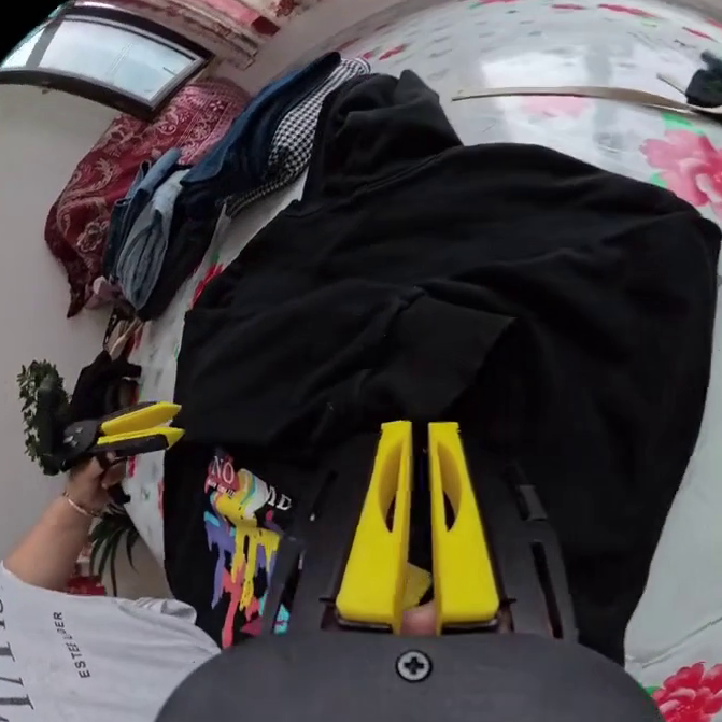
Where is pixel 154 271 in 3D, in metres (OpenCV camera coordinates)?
(-0.624, -0.298, 0.805)

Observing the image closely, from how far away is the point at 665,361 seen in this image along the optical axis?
0.402 feet

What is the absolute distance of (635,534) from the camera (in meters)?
0.104

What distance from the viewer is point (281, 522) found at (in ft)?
0.939

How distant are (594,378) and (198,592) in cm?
61.8

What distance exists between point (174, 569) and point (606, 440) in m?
0.704

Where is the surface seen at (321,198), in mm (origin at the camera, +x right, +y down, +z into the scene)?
(-60, -232, 407)

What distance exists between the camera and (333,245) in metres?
0.370

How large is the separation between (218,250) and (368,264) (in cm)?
59.6

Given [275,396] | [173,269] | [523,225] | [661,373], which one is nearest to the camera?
[661,373]

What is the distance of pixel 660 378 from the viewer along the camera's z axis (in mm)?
123

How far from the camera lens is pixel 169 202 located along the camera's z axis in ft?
2.287

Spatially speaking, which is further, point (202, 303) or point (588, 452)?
point (202, 303)

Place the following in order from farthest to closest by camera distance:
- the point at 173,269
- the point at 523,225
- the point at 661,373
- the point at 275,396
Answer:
the point at 173,269 > the point at 275,396 > the point at 523,225 > the point at 661,373

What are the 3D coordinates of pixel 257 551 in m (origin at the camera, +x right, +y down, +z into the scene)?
(-0.137, 0.228, 0.315)

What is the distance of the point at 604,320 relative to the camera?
0.158 meters

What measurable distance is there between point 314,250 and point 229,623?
53.4 cm

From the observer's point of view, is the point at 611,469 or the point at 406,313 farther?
the point at 406,313

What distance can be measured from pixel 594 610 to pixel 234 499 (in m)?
0.400

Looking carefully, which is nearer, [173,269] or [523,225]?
[523,225]

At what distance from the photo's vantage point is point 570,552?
12.0cm

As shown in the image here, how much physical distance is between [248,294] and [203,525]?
380mm

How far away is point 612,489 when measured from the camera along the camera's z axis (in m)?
0.123
